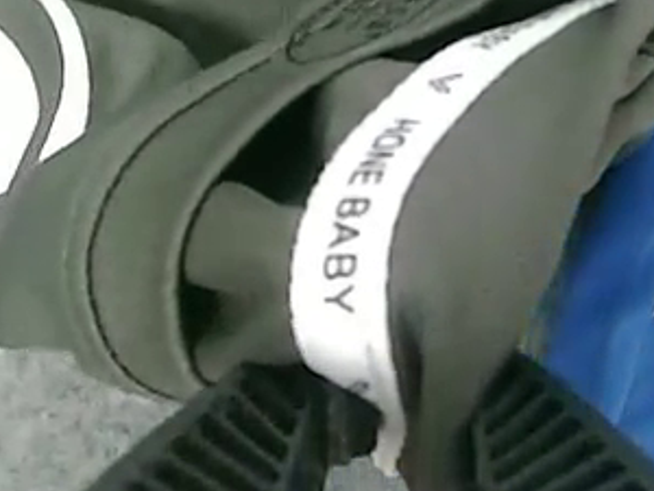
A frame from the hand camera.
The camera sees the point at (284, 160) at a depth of 13 cm.
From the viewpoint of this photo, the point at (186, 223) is 12 cm away.
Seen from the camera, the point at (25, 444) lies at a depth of 22 cm.
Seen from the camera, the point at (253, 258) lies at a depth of 12 cm.
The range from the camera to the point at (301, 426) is 11 cm.
